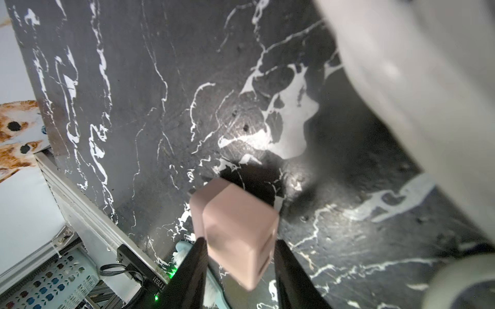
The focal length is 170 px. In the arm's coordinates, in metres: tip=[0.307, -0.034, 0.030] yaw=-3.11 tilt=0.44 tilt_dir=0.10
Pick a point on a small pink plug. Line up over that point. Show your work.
Small pink plug: at (235, 230)
Going straight down, the gripper lands at: (257, 216)
Gap right in the image ≈ -0.001 m
Gap up in the image ≈ 0.021 m (as if seen from straight overhead; perspective puts the point's pixel below the landing spot)
Image right, in the arm's axes = (cos(yaw), sin(yaw)) = (cos(-3.11), sin(-3.11)) = (-1.000, -0.032)
Image up, in the arm's axes = (-sin(yaw), cos(yaw)) = (0.032, -1.000)
Move = gap right × image right + gap up × image up = -0.001 × (-1.000, -0.032) + 0.021 × (0.032, -1.000) = (0.002, -0.021) m
Target = tip + move = (0.307, -0.034) + (0.002, -0.021) = (0.309, -0.055) m
Distance to move = √(0.002² + (-0.021)²) = 0.021 m
Lined up before the move (within 0.02 m)? 0.021 ≥ 0.02, so no
